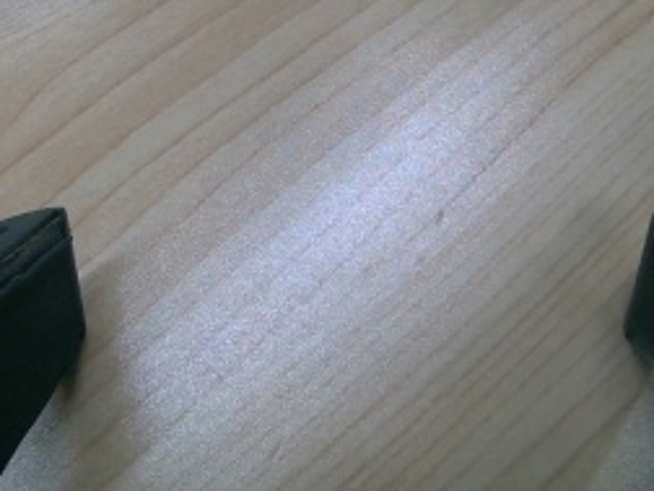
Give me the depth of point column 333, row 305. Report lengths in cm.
9.9 centimetres
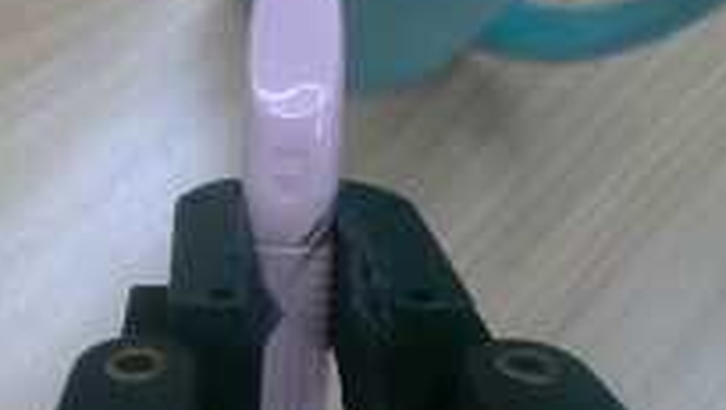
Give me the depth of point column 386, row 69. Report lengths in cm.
21.5 centimetres
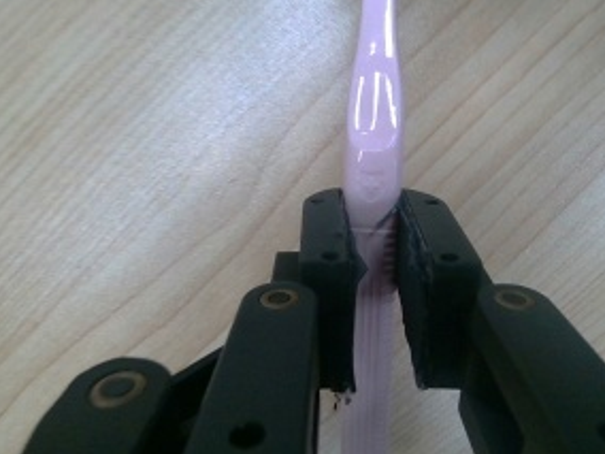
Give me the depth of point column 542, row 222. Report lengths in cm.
13.7 centimetres
